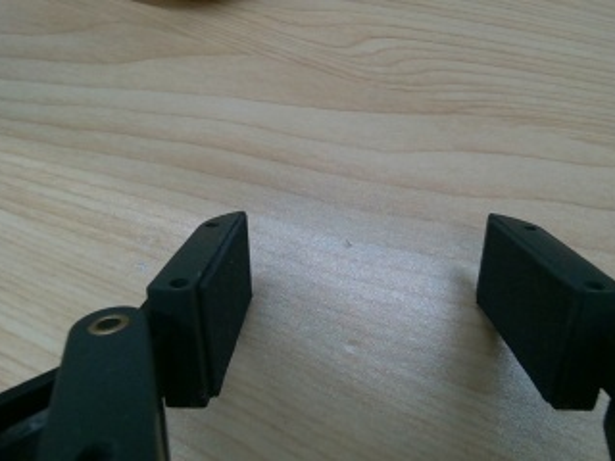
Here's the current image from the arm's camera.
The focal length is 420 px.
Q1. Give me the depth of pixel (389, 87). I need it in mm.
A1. The distance from the camera to pixel (389, 87) is 141 millimeters.

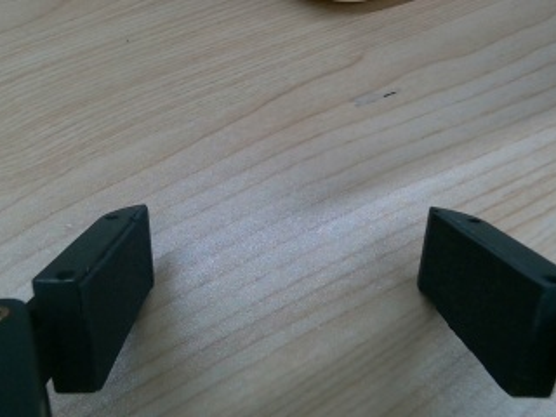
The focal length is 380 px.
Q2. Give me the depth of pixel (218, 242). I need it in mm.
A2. The distance from the camera to pixel (218, 242) is 108 millimeters.

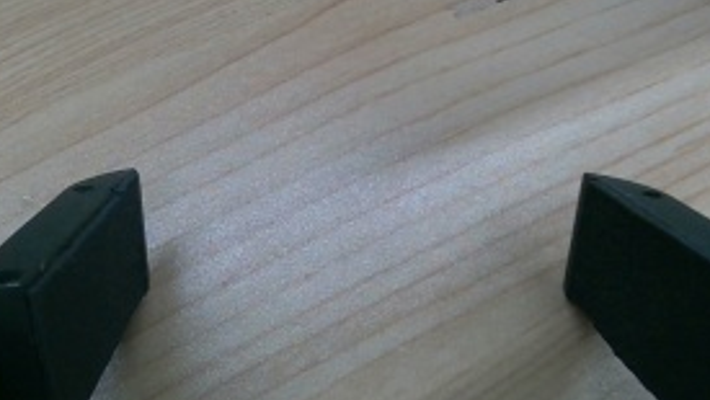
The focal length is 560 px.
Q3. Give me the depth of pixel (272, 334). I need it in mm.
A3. The distance from the camera to pixel (272, 334) is 99 millimeters.

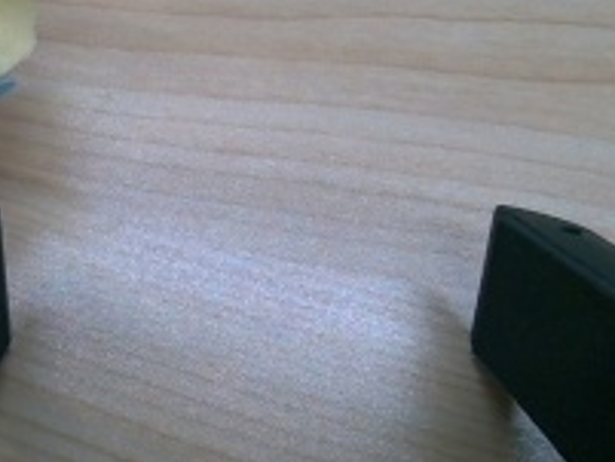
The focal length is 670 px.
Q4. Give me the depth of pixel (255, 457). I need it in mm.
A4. The distance from the camera to pixel (255, 457) is 95 millimeters.

